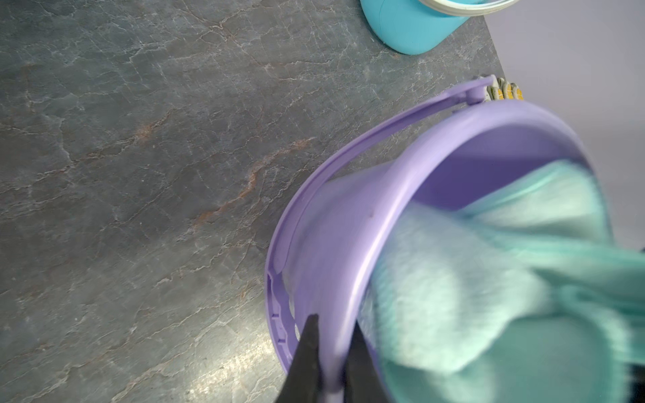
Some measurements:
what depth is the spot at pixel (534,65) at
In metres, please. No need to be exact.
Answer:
Roughly 0.48 metres.
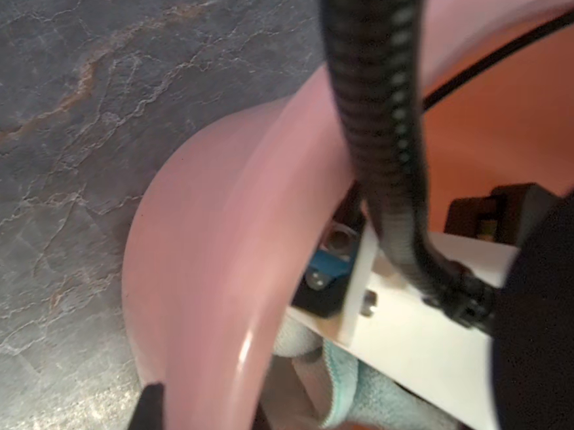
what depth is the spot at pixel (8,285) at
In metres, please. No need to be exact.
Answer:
Roughly 0.21 metres.
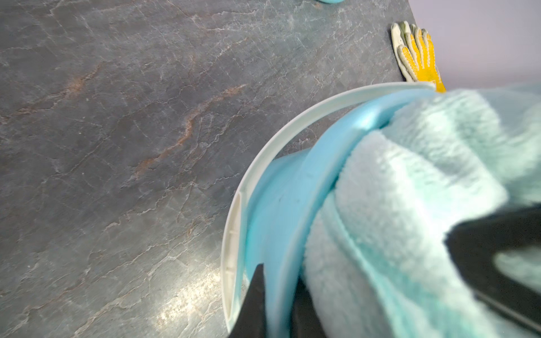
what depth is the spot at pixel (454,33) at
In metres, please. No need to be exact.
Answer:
Roughly 0.45 metres.
